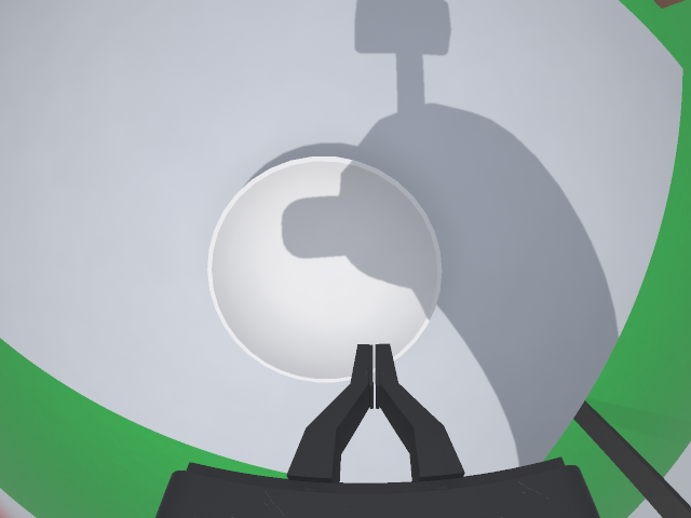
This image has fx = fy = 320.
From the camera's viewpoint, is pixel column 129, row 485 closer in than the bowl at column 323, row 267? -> nope
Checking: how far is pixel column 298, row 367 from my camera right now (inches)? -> That's 8.5 inches.
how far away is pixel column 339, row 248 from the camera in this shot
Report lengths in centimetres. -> It's 21.6 centimetres away.
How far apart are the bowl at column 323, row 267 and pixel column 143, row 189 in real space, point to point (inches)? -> About 6.0 inches, straight-line.
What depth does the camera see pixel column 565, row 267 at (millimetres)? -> Pixel column 565, row 267 sits about 229 millimetres away.
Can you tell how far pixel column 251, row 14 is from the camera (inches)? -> Its depth is about 7.0 inches.
